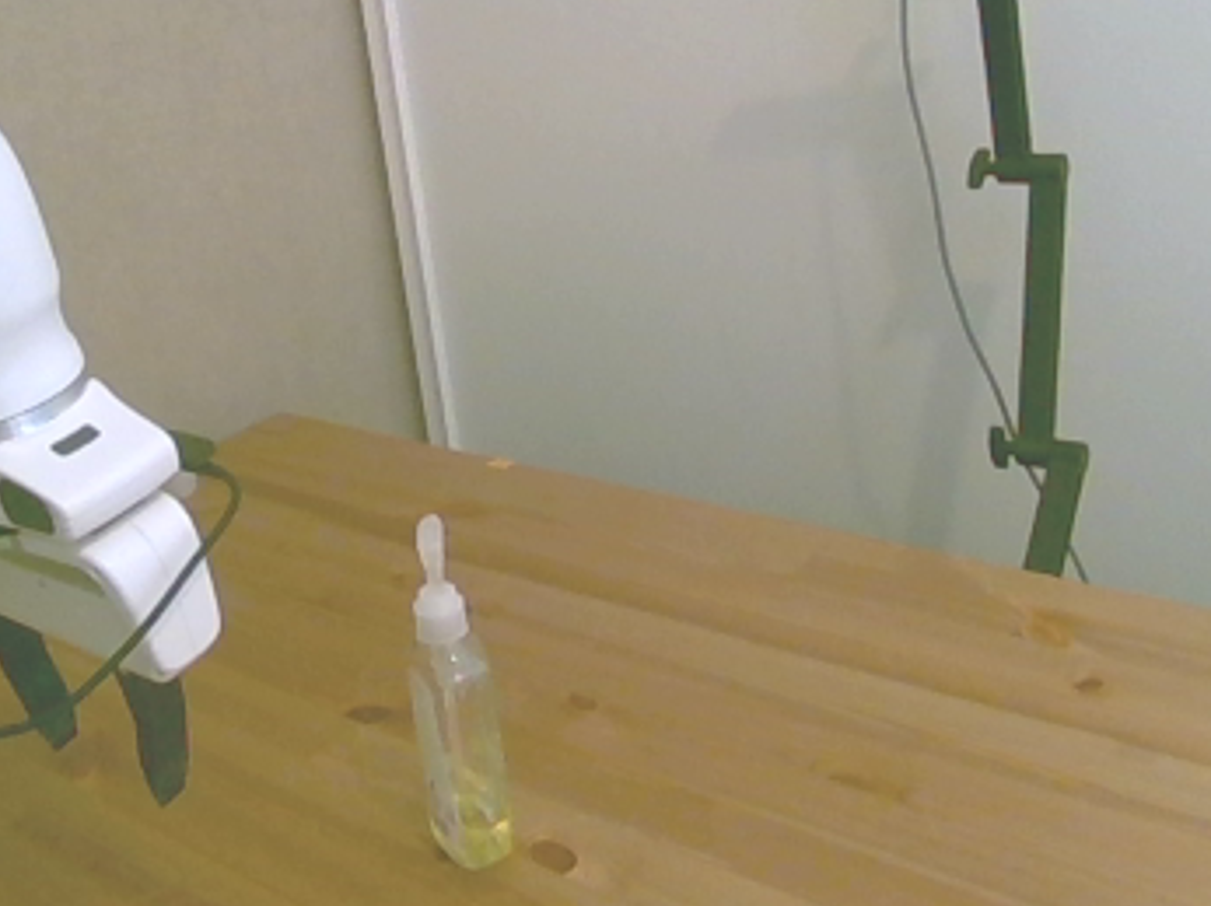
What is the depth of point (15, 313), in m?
0.586
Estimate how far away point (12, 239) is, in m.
0.582
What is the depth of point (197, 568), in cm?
60.8
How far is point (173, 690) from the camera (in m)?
0.657
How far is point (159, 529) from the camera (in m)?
0.597
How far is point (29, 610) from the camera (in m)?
0.655
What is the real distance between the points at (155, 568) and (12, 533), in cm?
7.8
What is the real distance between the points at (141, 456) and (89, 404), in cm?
4.5
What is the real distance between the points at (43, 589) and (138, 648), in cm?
6.5
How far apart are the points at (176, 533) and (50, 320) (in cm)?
10.9
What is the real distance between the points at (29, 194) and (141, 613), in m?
0.187
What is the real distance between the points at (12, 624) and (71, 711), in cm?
6.8
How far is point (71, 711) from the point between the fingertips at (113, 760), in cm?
4.2
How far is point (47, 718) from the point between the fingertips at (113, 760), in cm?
4.4
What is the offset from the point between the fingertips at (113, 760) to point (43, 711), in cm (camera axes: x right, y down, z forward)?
-3.9, -2.2, 1.1
